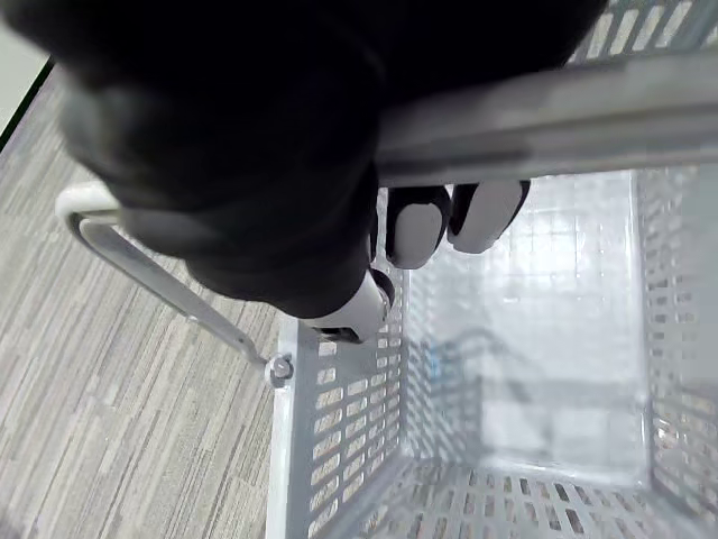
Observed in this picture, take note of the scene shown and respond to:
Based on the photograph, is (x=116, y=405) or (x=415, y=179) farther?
(x=116, y=405)

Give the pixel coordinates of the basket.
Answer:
(336,450)

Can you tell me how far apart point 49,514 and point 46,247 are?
930 millimetres

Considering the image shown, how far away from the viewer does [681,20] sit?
0.187 m

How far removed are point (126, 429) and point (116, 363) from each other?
173 millimetres

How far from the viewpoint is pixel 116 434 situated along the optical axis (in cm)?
75.0

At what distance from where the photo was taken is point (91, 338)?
915 mm

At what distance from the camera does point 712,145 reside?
0.043 m

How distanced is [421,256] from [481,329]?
0.778 feet

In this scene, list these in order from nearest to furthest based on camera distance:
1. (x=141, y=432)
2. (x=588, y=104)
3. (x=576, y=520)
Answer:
(x=588, y=104) < (x=576, y=520) < (x=141, y=432)

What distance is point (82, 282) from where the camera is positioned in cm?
104.5

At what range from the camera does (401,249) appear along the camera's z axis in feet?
0.333

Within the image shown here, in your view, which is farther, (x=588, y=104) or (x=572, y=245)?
(x=572, y=245)

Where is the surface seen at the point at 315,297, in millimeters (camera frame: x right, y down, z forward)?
(-8, 3, 78)

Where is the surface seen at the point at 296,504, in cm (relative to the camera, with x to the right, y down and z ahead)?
(-2.6, 10.8, 16.5)

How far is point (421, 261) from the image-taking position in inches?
4.30

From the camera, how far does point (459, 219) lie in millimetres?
95

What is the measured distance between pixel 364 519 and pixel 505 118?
0.250 meters
